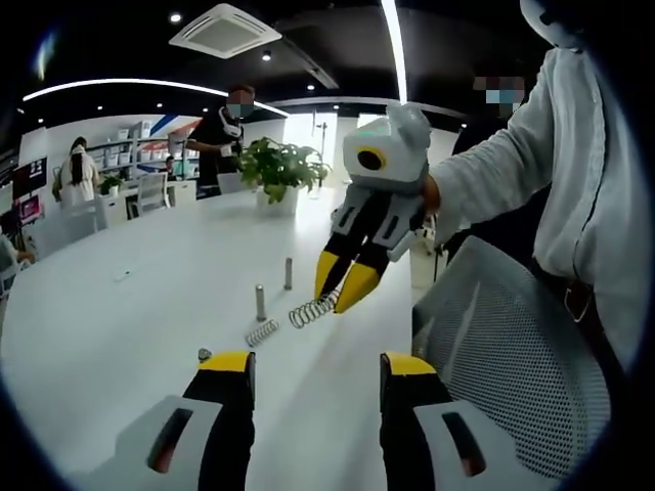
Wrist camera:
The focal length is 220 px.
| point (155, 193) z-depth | 7.1 ft |
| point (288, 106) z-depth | 15.1 ft |
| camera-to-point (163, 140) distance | 10.8 ft |
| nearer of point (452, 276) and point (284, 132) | Point (452, 276) |
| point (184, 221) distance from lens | 2.5 ft |
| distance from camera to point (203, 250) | 1.7 ft |
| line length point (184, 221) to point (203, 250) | 1.2 ft |
